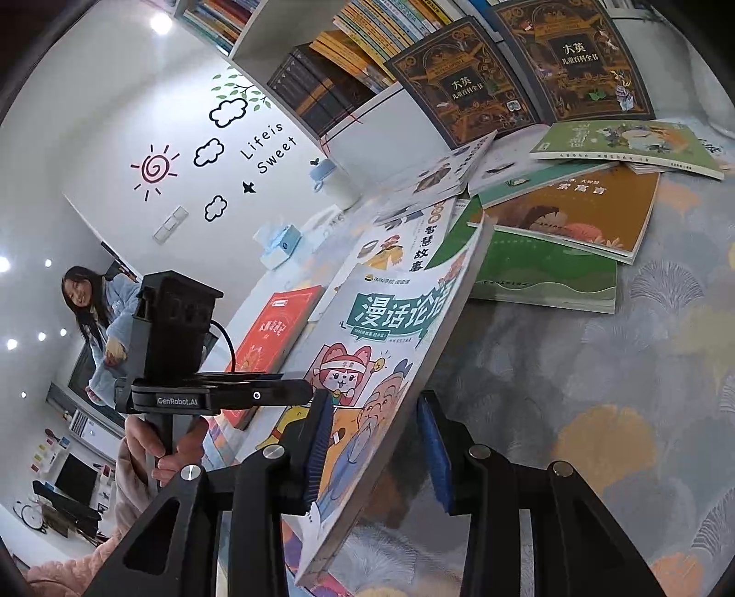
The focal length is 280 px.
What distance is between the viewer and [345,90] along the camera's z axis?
0.488m

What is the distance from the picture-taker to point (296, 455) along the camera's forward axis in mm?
80

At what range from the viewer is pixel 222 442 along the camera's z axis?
1.080 ft

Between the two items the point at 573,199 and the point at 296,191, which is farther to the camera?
the point at 296,191

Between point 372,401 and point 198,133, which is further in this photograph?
point 198,133

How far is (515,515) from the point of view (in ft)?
0.166

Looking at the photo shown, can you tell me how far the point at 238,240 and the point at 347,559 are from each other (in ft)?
5.807

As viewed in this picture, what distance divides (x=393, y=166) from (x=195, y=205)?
4.549 feet

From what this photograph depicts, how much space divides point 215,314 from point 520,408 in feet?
5.662

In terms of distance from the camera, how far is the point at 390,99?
1.463ft

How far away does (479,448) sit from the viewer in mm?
79

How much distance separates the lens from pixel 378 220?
1.376 ft

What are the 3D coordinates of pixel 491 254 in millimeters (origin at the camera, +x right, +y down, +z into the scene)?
(95, -56, 205)

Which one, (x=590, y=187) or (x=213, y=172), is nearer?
(x=590, y=187)

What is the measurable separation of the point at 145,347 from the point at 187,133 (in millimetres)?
1923

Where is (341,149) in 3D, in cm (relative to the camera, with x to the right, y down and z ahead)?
(-7.7, -45.1, 62.2)

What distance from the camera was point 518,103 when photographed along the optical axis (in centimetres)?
31.6
